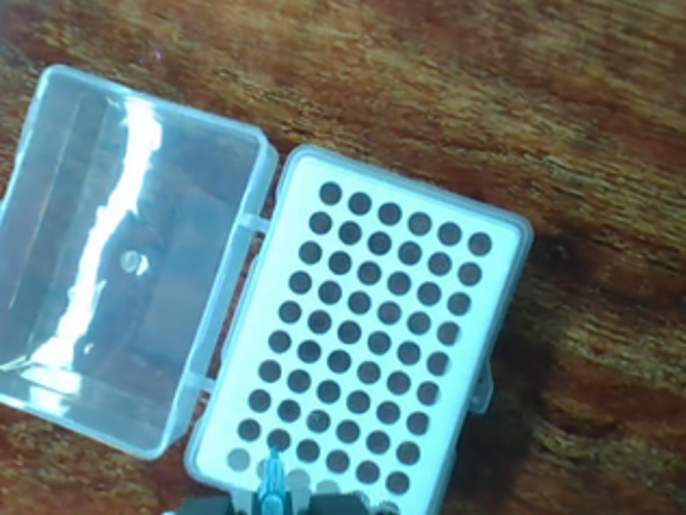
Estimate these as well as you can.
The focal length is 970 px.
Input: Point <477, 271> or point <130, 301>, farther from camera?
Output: point <130, 301>
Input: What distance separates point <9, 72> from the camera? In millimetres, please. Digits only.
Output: 378
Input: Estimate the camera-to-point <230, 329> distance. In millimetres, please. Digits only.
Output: 332
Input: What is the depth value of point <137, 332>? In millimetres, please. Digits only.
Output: 378
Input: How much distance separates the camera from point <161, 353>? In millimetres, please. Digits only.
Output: 378
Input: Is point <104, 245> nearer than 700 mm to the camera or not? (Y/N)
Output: Y
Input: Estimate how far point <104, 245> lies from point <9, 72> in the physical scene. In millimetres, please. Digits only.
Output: 78
